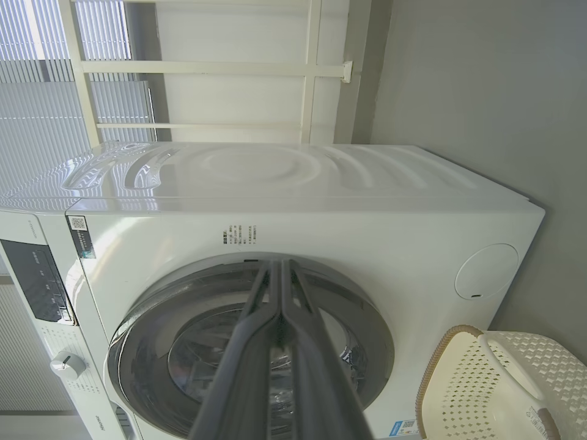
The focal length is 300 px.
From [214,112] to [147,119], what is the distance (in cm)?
24.7

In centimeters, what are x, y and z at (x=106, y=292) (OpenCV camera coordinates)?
(-23.5, 9.2, 35.7)

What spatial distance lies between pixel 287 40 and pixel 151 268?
95.8cm

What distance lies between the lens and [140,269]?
0.349 m

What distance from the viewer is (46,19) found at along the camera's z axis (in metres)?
0.923

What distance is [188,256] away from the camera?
1.161ft

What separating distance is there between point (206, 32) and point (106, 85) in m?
0.398

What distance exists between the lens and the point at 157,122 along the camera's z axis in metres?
1.061

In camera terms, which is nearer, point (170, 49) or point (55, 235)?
point (55, 235)

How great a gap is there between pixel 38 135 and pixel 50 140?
0.149 ft

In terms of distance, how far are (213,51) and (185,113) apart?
23.5cm

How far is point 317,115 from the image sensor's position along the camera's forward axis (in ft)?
3.794

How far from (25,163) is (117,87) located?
51.9 cm

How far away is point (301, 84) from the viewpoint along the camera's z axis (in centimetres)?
108.2

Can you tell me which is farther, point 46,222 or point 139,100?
point 139,100

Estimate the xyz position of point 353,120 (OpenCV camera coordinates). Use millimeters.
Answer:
(206, -343, 1058)

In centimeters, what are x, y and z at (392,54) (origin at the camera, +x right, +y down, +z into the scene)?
(29.6, -49.7, 91.7)

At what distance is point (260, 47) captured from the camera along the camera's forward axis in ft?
3.324

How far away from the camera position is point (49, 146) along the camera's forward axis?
1.085 metres

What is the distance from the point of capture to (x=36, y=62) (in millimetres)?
966

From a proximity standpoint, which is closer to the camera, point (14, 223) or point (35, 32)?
point (14, 223)
